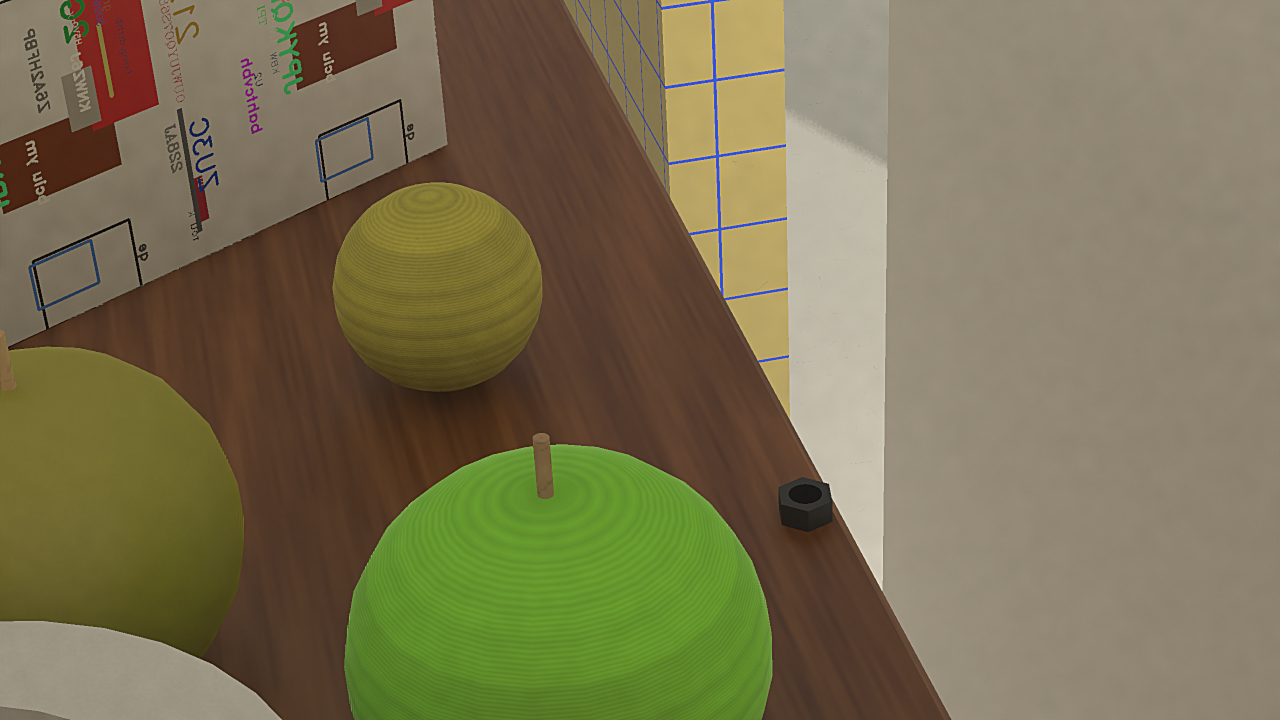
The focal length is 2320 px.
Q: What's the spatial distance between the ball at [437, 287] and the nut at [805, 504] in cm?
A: roughly 8.4 centimetres
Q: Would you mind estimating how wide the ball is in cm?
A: I'd estimate 4.2 centimetres.
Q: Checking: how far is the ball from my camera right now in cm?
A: Approximately 45.4 centimetres.
